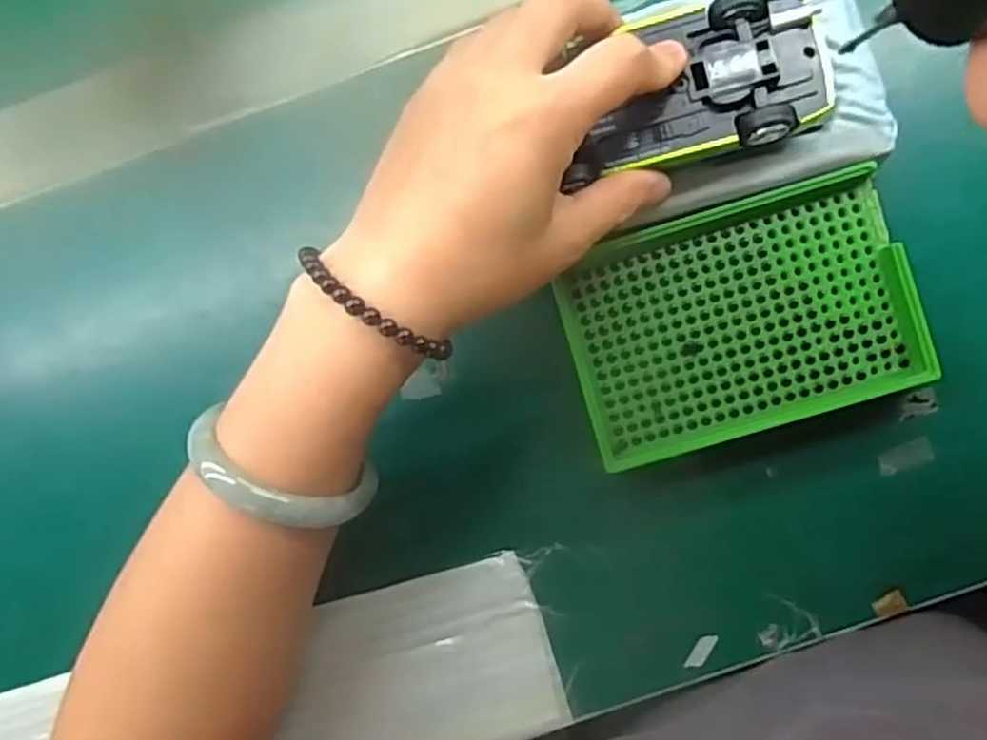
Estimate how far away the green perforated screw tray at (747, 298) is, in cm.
30.8
